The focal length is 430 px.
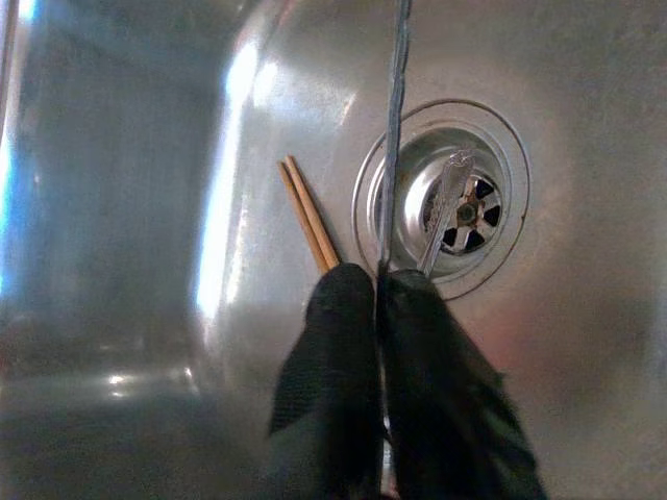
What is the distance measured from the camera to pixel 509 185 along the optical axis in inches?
7.94

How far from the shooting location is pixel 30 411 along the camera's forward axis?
0.791 ft

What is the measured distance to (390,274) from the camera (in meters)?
0.090

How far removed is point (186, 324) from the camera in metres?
0.310

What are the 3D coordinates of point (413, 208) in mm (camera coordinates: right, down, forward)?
(43, -25, 239)

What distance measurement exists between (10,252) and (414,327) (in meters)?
0.281

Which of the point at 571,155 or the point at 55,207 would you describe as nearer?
the point at 571,155

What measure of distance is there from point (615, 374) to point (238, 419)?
8.44 inches

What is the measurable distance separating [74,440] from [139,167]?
17.3 cm

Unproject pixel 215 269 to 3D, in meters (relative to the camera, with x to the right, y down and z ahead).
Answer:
(-0.093, 0.013, 0.320)

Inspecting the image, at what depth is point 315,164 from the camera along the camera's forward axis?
281 millimetres

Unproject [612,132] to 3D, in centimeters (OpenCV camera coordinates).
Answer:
(11.3, -4.9, 17.1)

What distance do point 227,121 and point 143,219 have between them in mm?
95

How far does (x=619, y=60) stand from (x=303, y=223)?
18.3cm

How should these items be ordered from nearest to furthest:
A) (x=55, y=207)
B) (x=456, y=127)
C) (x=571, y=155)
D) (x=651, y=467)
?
(x=651, y=467)
(x=571, y=155)
(x=456, y=127)
(x=55, y=207)

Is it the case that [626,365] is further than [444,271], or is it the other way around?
[444,271]

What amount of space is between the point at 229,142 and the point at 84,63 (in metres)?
0.102

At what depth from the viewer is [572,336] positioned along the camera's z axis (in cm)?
17.7

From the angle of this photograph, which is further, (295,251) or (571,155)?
(295,251)

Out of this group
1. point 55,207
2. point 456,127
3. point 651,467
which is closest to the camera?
point 651,467

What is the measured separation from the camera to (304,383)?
0.062 m

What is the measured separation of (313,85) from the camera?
287 mm

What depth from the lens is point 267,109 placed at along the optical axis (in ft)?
1.015
